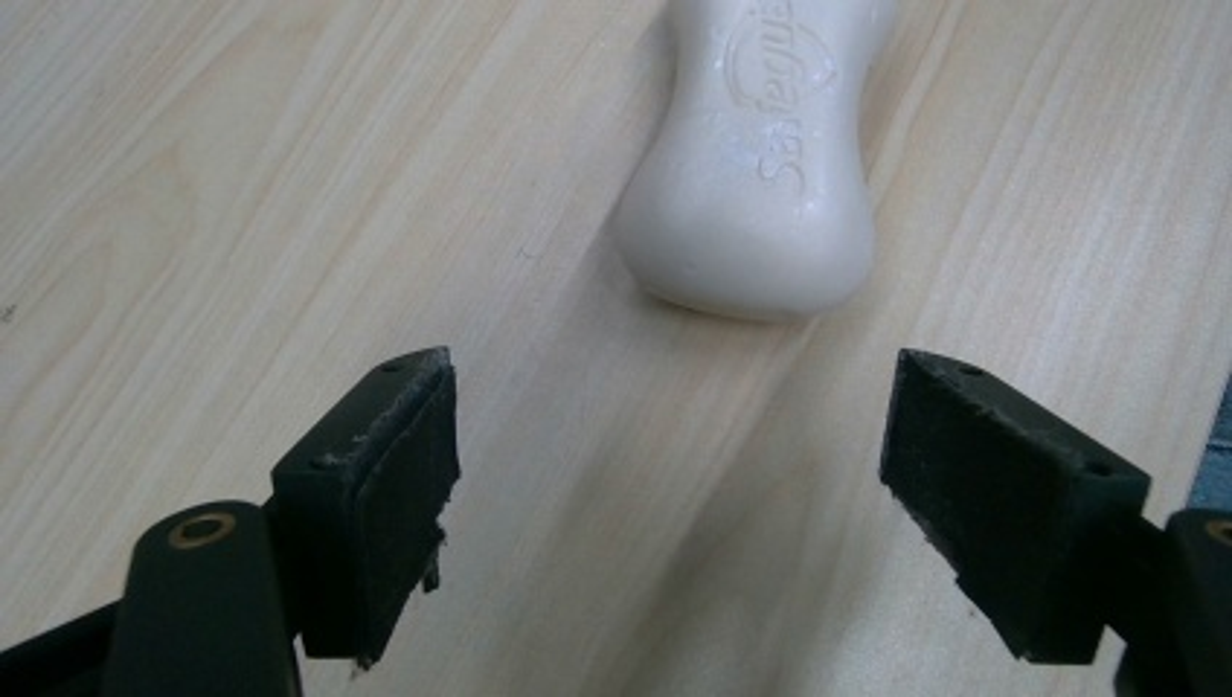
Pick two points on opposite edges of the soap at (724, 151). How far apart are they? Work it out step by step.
True span ~ 4.1 cm
Endpoints: (652, 145), (860, 164)
Span in pixels = sqrt((860 - 652)**2 + (164 - 145)**2) = 209 px
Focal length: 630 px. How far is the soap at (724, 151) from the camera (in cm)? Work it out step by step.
Depth = focal length * true span / span in pixels = 630 * 4.1 / 209 = 12.4 cm
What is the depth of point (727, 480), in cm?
13.7
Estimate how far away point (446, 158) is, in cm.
16.3
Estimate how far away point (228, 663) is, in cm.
4.9
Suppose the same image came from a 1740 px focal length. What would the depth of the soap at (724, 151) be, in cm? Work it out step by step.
Depth = focal length * true span / span in pixels = 1740 * 4.1 / 209 = 34.1 cm
